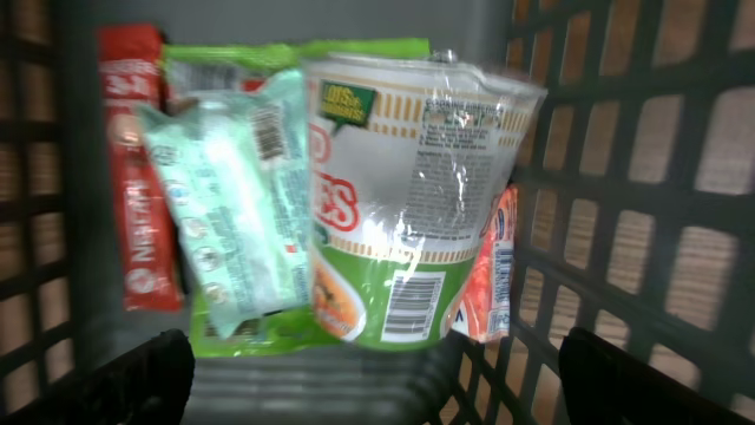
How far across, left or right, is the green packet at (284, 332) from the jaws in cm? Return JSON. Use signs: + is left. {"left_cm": 5.1}
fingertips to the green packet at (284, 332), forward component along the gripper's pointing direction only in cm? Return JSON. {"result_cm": 8.9}
